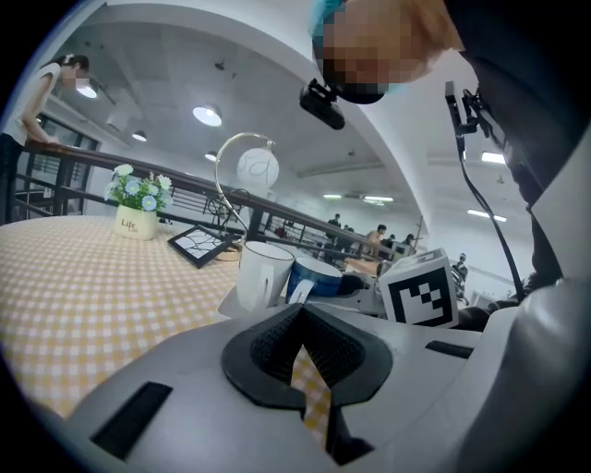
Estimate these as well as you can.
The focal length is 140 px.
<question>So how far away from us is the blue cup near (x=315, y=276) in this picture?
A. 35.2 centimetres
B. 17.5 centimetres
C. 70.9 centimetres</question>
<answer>B. 17.5 centimetres</answer>
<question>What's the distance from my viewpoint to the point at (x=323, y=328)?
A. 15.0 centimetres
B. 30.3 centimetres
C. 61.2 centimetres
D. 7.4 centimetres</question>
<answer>D. 7.4 centimetres</answer>
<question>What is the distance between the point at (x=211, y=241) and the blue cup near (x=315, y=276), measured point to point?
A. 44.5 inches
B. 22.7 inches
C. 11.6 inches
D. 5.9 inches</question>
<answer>C. 11.6 inches</answer>
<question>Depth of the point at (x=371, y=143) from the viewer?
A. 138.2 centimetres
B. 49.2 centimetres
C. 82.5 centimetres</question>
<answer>A. 138.2 centimetres</answer>
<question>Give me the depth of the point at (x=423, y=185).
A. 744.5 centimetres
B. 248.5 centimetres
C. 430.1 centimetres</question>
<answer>B. 248.5 centimetres</answer>
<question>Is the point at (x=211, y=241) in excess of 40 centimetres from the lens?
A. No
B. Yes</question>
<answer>A. No</answer>
